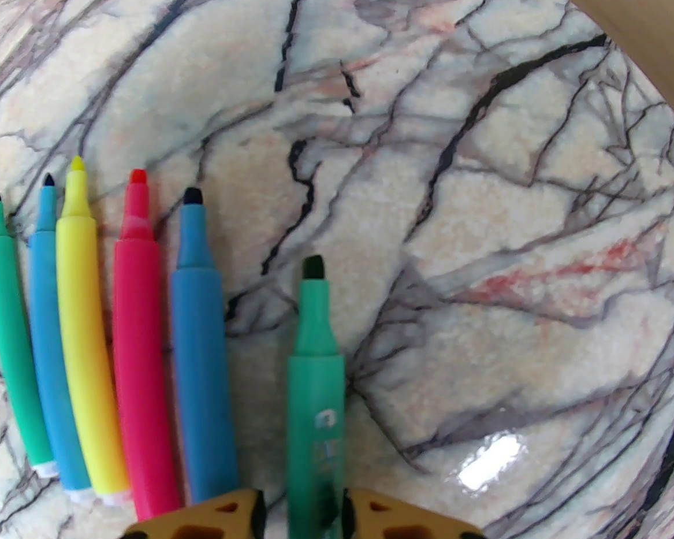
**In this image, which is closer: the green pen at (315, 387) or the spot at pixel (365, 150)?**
The green pen at (315, 387), I think.

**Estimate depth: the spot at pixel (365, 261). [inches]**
Roughly 4.4 in.

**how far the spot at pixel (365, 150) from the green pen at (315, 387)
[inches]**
Estimated: 2.8 in.

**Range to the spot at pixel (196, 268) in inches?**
4.0 in or so.

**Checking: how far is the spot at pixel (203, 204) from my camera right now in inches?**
4.3 in or so.

